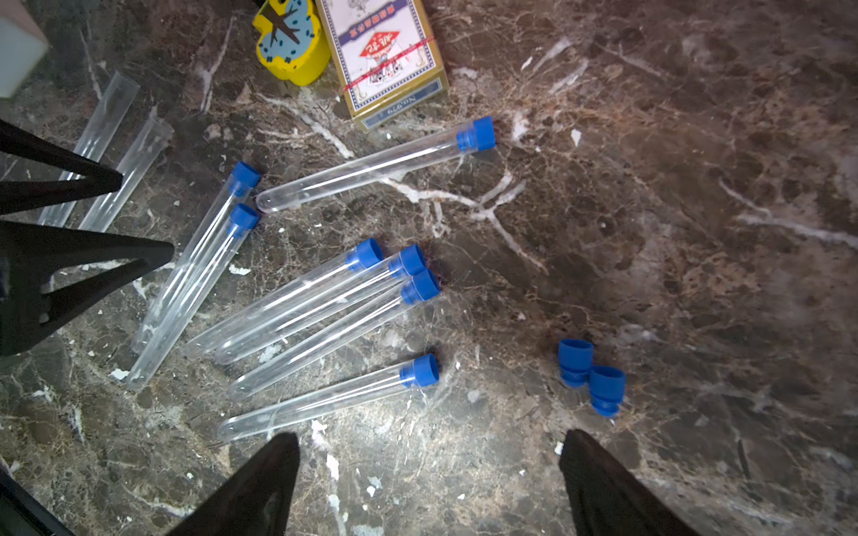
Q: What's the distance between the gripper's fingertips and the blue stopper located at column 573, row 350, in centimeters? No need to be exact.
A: I'd put it at 9 cm.
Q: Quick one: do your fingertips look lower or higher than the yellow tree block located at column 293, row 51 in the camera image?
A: The fingertips are lower in the camera image.
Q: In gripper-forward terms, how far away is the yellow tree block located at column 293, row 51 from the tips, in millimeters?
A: Around 173 mm forward.
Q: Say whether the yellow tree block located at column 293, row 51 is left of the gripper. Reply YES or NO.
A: YES
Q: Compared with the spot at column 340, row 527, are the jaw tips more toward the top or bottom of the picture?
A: The jaw tips are nearer the top of the picture than the spot at column 340, row 527.
